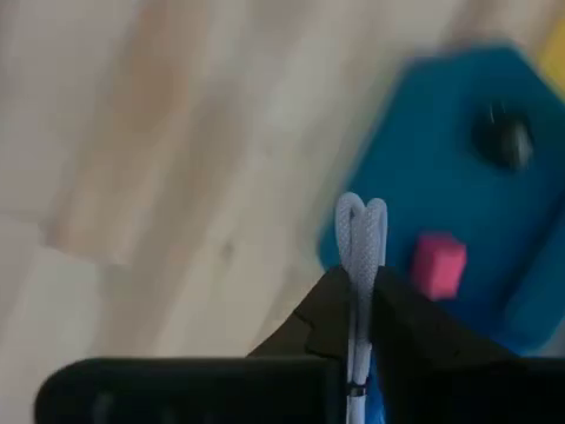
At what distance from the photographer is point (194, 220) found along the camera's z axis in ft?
0.808

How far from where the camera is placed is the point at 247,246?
0.873ft

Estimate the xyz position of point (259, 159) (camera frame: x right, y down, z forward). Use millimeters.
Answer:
(-14, -33, 246)

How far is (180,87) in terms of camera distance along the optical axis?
215 millimetres

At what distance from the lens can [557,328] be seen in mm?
334

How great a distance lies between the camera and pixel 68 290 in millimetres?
236

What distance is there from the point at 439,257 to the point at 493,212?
96 mm

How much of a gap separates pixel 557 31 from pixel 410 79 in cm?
15.1

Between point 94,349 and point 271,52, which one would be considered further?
point 94,349

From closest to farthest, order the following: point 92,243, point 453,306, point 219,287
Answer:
point 92,243 < point 219,287 < point 453,306

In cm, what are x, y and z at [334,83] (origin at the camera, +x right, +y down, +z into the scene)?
(3.4, -8.2, 24.3)

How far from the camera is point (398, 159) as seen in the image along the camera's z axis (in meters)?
0.282

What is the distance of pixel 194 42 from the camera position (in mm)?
209

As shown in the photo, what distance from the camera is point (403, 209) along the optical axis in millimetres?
302

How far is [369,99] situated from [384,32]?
43mm

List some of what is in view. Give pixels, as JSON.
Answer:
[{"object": "pale grey braided cord", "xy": [360, 240]}]

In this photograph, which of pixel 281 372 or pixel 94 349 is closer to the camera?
pixel 281 372

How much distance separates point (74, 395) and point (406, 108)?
0.880ft
